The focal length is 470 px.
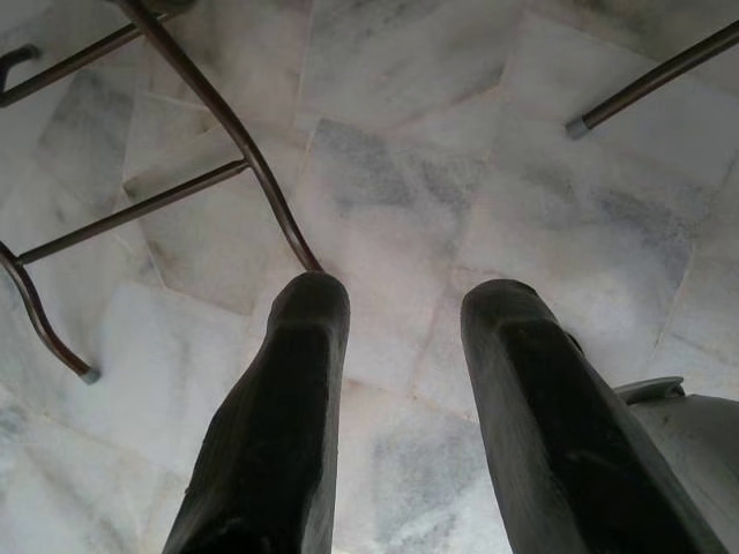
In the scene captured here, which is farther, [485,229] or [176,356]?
[176,356]

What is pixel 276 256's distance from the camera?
0.681 meters

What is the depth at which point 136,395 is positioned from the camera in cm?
73.8

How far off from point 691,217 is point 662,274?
0.074m

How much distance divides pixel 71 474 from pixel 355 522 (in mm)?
488

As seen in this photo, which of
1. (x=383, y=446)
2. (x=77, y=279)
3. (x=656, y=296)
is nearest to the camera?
(x=656, y=296)

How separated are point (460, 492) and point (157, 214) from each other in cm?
60.9

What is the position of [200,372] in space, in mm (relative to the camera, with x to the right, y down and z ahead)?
(-258, 147, 709)

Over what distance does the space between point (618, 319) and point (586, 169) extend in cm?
18.9

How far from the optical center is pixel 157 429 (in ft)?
2.381

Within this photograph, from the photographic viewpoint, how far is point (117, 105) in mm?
797

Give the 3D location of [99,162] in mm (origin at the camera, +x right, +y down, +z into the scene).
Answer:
(-463, -193, 798)

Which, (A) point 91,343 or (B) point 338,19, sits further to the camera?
(A) point 91,343

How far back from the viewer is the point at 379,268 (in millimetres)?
640

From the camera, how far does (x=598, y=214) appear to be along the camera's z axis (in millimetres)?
574

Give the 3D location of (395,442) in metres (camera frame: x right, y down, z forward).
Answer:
(0.032, 0.225, 0.628)

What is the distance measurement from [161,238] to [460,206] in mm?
466

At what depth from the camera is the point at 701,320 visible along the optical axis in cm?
54.5

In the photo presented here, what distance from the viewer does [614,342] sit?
1.860 feet

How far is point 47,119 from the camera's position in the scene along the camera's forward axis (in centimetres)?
83.0

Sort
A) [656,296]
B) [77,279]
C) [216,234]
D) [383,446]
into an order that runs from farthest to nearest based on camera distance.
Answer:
[77,279] > [216,234] > [383,446] > [656,296]

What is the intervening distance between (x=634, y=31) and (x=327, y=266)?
486 mm

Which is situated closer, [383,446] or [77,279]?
[383,446]
